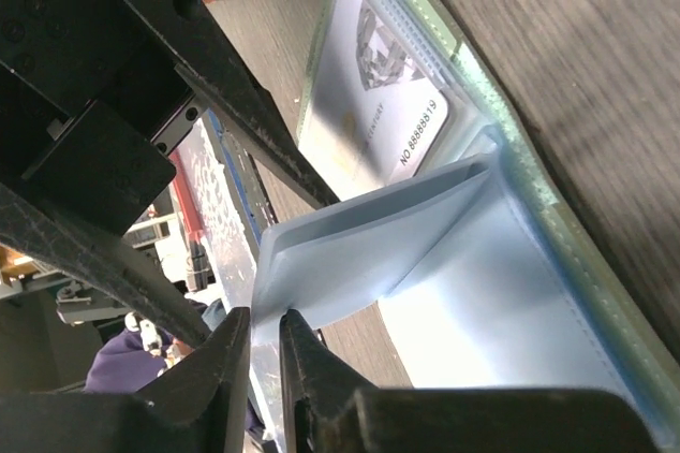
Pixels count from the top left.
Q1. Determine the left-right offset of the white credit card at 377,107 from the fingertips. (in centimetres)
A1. 3 cm right

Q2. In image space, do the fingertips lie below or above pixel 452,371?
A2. above

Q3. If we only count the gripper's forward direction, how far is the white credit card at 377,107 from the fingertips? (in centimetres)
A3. 4 cm

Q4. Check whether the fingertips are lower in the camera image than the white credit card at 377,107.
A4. yes

